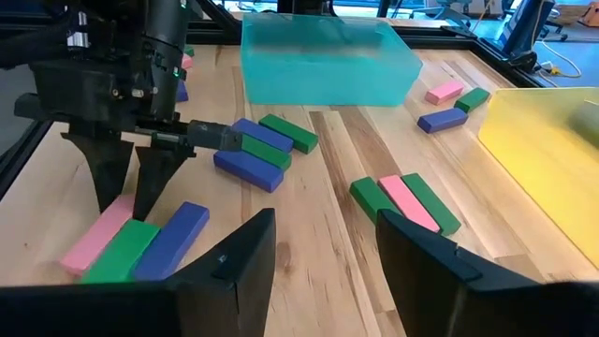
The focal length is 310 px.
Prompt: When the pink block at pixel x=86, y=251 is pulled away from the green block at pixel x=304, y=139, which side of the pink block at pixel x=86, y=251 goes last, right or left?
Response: right

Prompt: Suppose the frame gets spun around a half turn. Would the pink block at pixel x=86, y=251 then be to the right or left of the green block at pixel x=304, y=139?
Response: right

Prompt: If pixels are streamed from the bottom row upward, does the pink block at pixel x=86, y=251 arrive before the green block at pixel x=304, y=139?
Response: yes

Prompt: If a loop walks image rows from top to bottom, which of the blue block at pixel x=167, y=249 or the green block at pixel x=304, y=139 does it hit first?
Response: the green block

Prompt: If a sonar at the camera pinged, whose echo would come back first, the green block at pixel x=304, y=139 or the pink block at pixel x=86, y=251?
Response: the pink block

